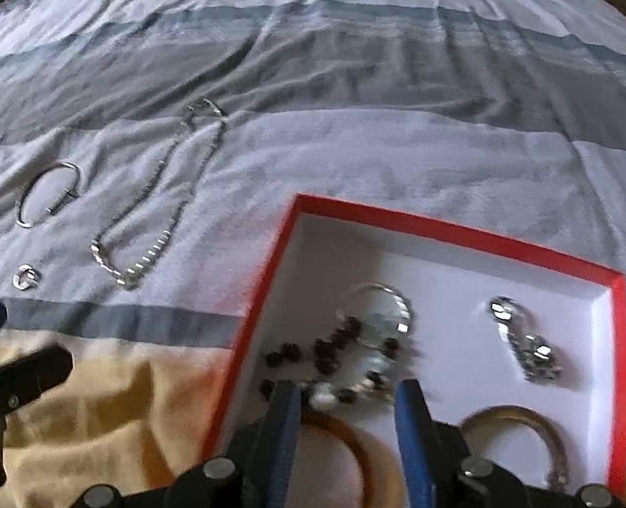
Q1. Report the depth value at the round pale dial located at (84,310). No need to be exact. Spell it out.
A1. Can't see any round pale dial.

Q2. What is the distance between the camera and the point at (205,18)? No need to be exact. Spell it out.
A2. Forty-six centimetres.

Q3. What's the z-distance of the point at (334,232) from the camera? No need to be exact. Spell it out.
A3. Twenty-four centimetres.

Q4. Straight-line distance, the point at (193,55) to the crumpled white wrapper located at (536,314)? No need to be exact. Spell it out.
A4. No crumpled white wrapper in view.

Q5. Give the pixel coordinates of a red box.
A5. (620,369)

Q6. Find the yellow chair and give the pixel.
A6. Not in the image.

